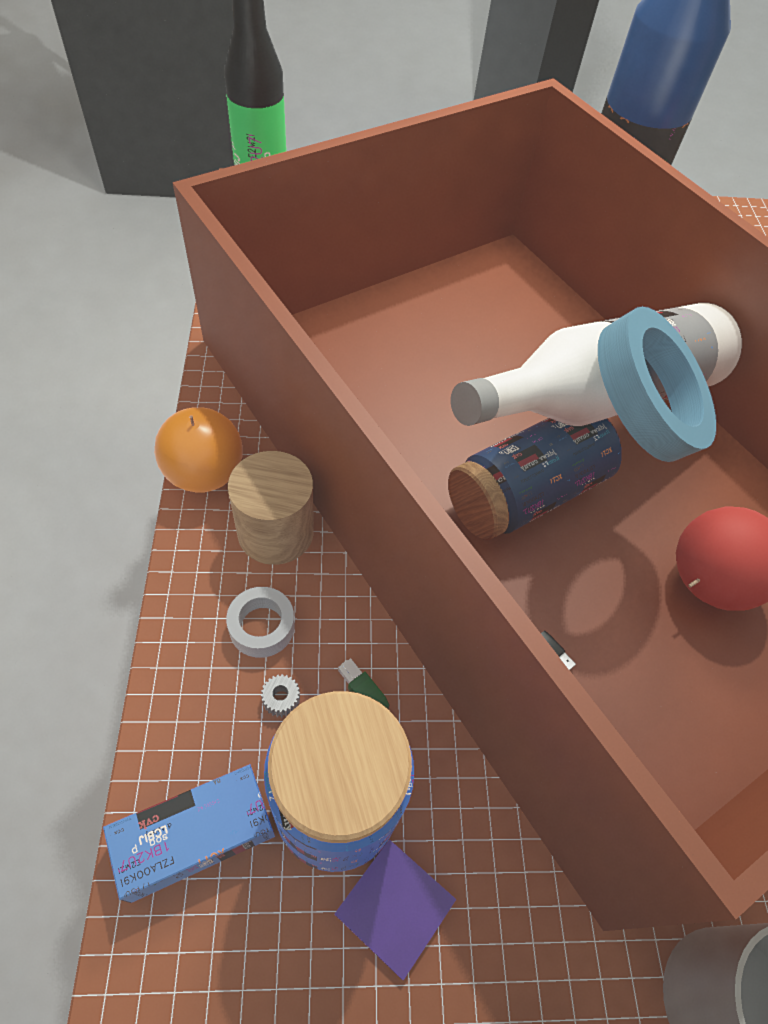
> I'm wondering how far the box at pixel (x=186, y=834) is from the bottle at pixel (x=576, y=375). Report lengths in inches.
About 15.8 inches
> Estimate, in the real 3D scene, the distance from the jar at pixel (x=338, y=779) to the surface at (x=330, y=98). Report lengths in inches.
About 88.7 inches
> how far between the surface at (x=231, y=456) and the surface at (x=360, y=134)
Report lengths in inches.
About 12.1 inches
